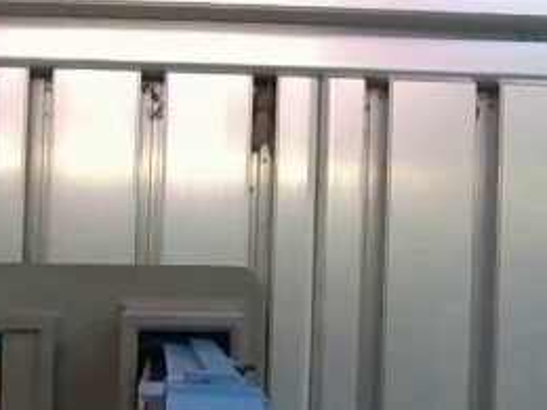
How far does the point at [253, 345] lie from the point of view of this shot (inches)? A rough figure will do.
12 inches.
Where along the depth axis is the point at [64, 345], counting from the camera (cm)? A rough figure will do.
28 centimeters.
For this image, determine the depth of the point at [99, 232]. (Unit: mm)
291 millimeters.
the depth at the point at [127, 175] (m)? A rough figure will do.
0.29 meters.
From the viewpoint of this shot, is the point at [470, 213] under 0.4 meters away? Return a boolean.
True
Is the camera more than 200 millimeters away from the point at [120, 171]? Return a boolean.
True
